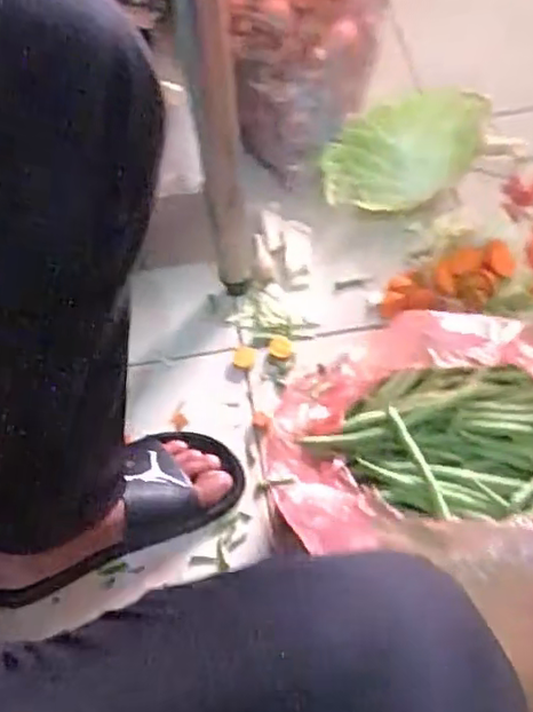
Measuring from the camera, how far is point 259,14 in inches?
30.14

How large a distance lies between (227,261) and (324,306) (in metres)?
0.127

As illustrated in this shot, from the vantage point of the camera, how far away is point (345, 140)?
2.863 feet

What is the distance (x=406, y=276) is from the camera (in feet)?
2.686

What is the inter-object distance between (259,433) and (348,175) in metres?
0.364

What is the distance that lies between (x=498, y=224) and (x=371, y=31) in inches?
10.08

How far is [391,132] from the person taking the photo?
876mm

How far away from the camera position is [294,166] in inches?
35.22

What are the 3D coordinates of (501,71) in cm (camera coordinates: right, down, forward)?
(46.3, -55.4, 141.3)

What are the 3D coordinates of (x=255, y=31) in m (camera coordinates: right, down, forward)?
(-0.011, -0.348, 0.785)

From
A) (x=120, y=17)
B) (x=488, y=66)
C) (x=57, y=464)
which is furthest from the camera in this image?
(x=488, y=66)

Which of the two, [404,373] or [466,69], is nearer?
[404,373]

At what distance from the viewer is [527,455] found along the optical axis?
1.920ft

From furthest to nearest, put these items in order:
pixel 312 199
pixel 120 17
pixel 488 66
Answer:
pixel 488 66 → pixel 312 199 → pixel 120 17

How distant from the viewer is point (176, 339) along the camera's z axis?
0.814m

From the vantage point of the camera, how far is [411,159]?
900mm

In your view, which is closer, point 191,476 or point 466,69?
point 191,476

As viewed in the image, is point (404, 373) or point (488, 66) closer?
point (404, 373)

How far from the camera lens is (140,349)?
2.656 feet

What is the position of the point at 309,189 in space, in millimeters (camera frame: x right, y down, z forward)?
(54, -204, 882)

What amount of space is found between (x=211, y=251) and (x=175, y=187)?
0.155m

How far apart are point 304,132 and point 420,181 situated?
0.164 meters

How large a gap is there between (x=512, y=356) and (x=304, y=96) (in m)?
0.418
